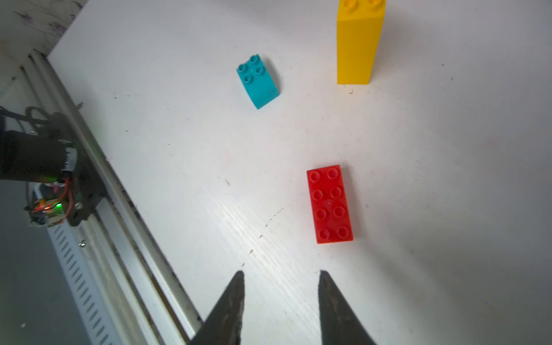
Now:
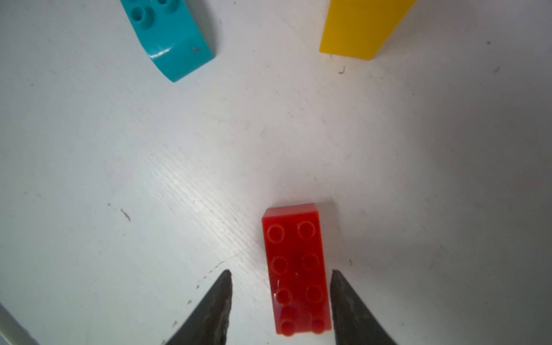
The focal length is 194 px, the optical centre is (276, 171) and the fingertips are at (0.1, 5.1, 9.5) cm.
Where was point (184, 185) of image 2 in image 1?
[261, 163]
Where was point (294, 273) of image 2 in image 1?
[326, 199]
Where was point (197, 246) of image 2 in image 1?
[267, 199]
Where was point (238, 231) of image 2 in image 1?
[292, 188]
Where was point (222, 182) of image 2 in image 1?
[283, 160]
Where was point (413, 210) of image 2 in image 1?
[408, 169]
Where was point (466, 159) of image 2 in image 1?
[441, 132]
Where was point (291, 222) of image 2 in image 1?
[323, 170]
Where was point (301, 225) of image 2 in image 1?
[329, 171]
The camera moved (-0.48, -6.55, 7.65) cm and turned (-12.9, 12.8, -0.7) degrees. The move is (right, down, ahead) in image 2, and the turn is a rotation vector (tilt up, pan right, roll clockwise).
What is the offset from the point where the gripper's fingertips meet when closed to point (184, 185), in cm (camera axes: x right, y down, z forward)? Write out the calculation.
Match in image 1: (261, 163)
Lens distortion: small
Without the rotation = (261, 163) rotated by (12.9, -12.8, 0.7) degrees = (215, 116)
Shift in y = 116 - 185 = -69 px
Pixels from centre = 116 - 171 = -55 px
Depth = (focal length × move down - pixels from centre × move ahead) / shift = (194 × (-6.55) - (-55) × 7.65) / (-69) = (-1270.7 - (-420.75)) / (-69) = -849.95 / (-69) = 12.3 cm
Right of the camera = (x - centre x) × depth / focal length = (184 - 276) × 12.3 / 194 = -5.8 cm
Down from the camera = (y - centre y) × depth / focal length = (185 - 171) × 12.3 / 194 = 0.9 cm
Offset = (right, down, depth) - fingertips = (-5.8, 0.9, 12.3) - (0.1, 5.1, 9.5) = (-5.9, -4.2, 2.8) cm
Between the fingers? no
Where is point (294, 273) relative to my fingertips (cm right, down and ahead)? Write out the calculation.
Match in image 1: (326, 199)
Lens distortion: small
Without the rotation = (326, 199) rotated by (12.9, -12.8, 0.7) degrees = (281, 155)
Shift in y = 155 - 273 = -118 px
Pixels from centre = 155 - 171 = -16 px
Depth = (focal length × move down - pixels from centre × move ahead) / shift = (194 × (-6.55) - (-16) × 7.65) / (-118) = (-1270.7 - (-122.4)) / (-118) = -1148.3 / (-118) = 9.7 cm
Right of the camera ≈ 0.9 cm
Down from the camera ≈ 4.8 cm
Offset = (right, down, depth) - fingertips = (0.9, 4.8, 9.7) - (0.1, 5.1, 9.5) = (0.8, -0.3, 0.2) cm
Between the fingers? yes
